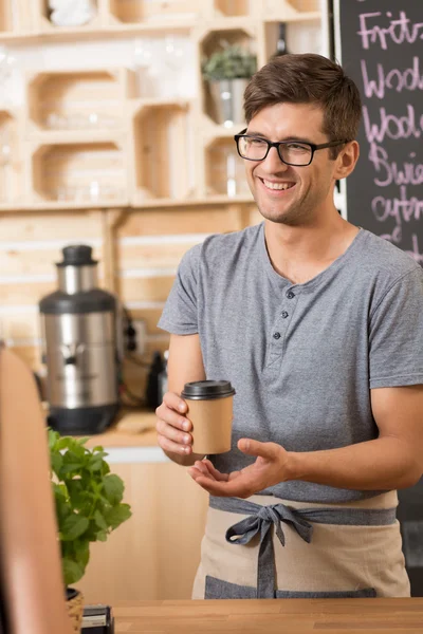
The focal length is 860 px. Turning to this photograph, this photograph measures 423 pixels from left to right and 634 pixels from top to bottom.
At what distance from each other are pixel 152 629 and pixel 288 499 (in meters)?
0.38

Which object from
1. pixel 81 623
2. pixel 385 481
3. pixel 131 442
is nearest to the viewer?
pixel 81 623

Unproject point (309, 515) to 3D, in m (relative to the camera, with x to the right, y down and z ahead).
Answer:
(0.17, 0.34, 1.47)

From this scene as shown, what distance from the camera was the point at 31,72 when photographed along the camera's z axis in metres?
3.08

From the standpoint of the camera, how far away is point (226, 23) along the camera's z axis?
9.83 ft

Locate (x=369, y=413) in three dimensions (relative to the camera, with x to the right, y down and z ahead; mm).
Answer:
(275, 168, 1489)

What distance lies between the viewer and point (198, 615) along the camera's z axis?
48.3 inches

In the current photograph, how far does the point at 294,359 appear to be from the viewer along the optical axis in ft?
4.88

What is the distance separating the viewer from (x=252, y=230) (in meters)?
1.69

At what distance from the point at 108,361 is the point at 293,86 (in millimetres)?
1658

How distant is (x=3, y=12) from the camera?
3.23 metres

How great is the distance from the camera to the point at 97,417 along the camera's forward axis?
2.87 meters

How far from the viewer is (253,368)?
5.00ft

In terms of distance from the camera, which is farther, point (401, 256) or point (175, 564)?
point (175, 564)

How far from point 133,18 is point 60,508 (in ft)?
8.33

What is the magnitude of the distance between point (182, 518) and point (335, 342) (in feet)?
4.71

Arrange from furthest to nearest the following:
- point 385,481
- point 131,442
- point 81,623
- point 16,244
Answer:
point 16,244 → point 131,442 → point 385,481 → point 81,623

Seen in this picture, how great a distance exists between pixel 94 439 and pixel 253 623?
166 centimetres

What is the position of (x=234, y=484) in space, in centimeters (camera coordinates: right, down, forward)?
(3, 25, 129)

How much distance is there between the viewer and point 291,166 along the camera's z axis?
4.78ft

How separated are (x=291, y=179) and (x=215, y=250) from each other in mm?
256

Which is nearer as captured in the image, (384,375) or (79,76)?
(384,375)
